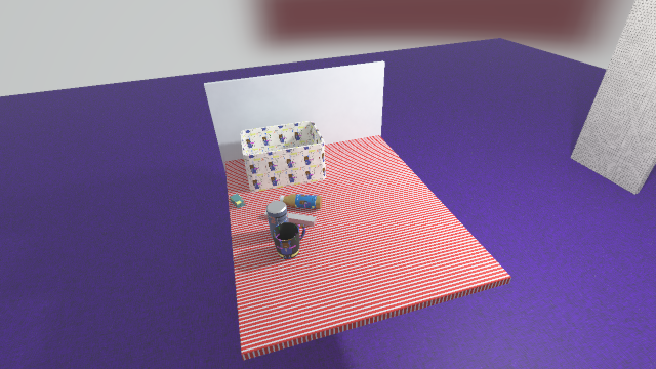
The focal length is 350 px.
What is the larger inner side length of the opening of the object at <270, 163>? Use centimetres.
30.6 centimetres

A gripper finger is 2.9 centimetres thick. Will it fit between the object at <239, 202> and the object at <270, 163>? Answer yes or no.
Yes

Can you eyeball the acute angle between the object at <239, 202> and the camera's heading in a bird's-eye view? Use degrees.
38°

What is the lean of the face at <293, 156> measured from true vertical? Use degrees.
0°

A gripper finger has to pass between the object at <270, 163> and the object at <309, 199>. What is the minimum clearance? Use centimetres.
10.5 centimetres

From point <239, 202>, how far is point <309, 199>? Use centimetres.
26.9 centimetres

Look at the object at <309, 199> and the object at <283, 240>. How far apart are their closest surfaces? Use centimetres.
14.9 centimetres

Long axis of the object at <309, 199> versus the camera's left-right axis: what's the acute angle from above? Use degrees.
9°

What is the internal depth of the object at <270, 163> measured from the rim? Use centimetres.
16.3 centimetres

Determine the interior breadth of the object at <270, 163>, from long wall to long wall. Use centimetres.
21.7 centimetres

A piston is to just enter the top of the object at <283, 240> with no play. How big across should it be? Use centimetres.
7.9 centimetres

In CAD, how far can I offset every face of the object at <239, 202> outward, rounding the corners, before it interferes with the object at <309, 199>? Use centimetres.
13.8 centimetres

